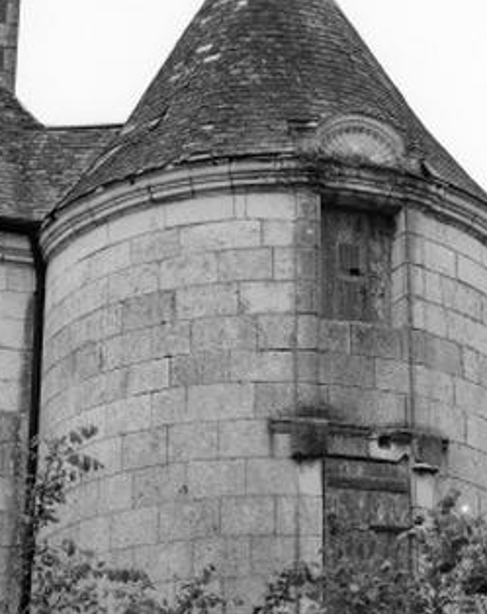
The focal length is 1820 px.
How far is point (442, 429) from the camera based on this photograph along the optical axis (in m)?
15.0

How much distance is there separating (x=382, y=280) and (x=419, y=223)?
0.60 metres

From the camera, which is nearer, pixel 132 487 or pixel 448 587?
pixel 448 587

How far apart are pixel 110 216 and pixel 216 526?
3130 mm

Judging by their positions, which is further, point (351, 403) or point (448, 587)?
point (351, 403)

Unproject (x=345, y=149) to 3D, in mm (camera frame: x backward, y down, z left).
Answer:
(-15580, -1339, -867)

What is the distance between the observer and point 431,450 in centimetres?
1482

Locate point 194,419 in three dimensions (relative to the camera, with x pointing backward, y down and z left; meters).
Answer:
(-14.69, 0.91, 0.40)

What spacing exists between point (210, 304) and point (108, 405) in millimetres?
1190

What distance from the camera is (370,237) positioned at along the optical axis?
15756 millimetres

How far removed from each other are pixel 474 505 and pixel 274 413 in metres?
1.87

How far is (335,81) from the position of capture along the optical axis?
1659cm

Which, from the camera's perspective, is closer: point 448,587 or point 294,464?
point 448,587

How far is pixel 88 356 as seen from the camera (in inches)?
608

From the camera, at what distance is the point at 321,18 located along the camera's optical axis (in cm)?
1762

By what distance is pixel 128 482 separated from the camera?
14.7 metres

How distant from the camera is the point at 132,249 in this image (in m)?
15.7

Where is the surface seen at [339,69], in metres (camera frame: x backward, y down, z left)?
(-16.85, -2.18, -0.88)

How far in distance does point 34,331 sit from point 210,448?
2603mm

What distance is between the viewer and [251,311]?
1502cm

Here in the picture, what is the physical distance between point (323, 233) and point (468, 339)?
1.55 metres
